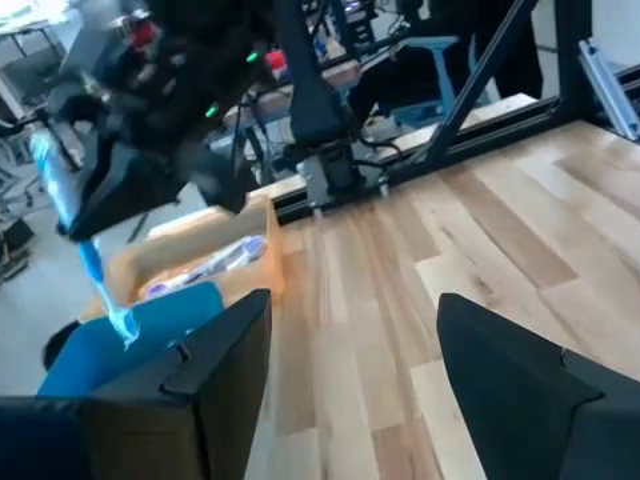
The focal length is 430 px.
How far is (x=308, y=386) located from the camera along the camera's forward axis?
40.5 centimetres

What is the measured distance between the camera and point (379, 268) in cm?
52.0

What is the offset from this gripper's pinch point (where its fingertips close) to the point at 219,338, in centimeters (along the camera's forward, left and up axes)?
(-3.1, 2.8, 0.2)

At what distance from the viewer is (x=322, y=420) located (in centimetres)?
36.8

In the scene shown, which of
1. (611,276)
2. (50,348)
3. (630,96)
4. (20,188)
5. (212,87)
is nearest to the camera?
(212,87)

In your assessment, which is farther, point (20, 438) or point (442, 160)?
point (442, 160)

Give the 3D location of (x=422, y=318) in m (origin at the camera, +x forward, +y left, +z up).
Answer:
(0.429, -0.101, -0.077)

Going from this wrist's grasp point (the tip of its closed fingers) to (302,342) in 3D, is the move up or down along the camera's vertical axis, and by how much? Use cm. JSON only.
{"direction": "down", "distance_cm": 8.8}

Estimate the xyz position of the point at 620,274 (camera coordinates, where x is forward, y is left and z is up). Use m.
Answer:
(0.388, -0.271, -0.031)

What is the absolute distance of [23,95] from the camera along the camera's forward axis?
484.1 centimetres

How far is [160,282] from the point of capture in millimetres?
639

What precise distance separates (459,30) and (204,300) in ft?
5.369

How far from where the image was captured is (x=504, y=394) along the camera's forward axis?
0.249ft

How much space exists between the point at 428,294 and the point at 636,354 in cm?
18.3

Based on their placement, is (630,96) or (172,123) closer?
(172,123)

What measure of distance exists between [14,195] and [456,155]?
226.52 inches

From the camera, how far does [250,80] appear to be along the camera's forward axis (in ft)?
1.151

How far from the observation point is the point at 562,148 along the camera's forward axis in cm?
60.1

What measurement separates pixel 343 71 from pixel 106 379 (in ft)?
4.673

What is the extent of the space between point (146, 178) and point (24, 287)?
3.709 meters

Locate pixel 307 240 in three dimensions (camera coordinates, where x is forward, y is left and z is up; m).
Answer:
(0.636, 0.019, -0.001)

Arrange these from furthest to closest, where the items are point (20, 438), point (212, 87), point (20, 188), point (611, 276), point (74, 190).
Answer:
point (20, 188) → point (611, 276) → point (212, 87) → point (74, 190) → point (20, 438)

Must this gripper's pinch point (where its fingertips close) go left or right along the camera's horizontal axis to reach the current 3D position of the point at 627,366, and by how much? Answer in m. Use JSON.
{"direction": "right", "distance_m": 0.217}

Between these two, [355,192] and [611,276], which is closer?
[611,276]

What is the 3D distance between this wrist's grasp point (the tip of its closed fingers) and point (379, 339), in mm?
327

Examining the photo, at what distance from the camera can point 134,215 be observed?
320mm

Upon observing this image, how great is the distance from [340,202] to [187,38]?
405mm
